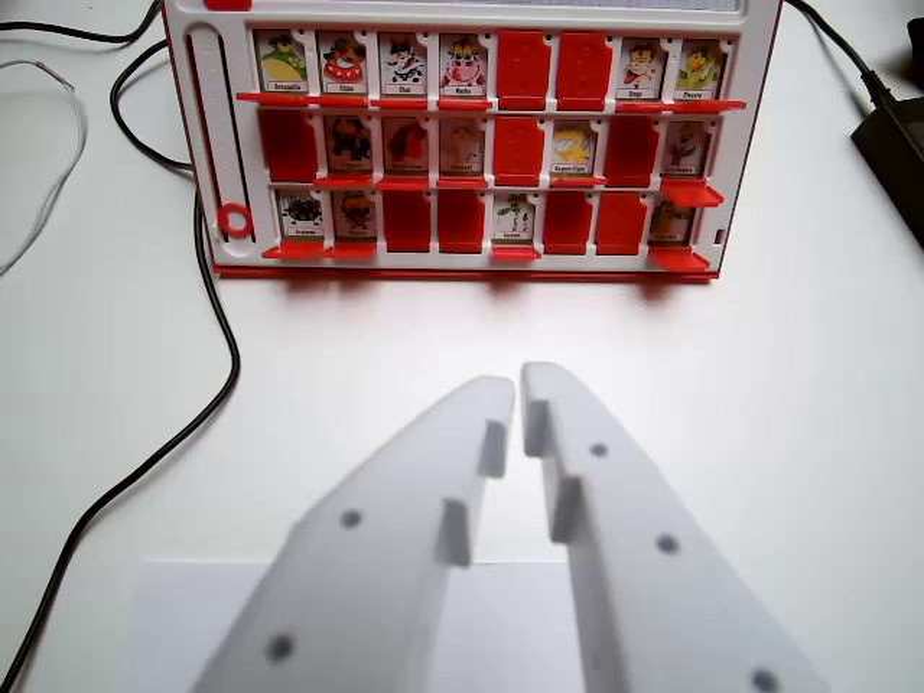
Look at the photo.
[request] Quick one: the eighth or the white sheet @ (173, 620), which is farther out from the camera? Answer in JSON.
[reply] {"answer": "eighth"}
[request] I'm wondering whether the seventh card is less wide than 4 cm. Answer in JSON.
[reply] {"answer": true}
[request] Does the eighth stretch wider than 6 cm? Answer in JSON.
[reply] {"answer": false}
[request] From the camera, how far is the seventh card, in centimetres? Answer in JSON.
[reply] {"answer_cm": 26.3}
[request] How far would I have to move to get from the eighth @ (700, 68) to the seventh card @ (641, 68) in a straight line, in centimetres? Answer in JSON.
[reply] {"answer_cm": 3.1}
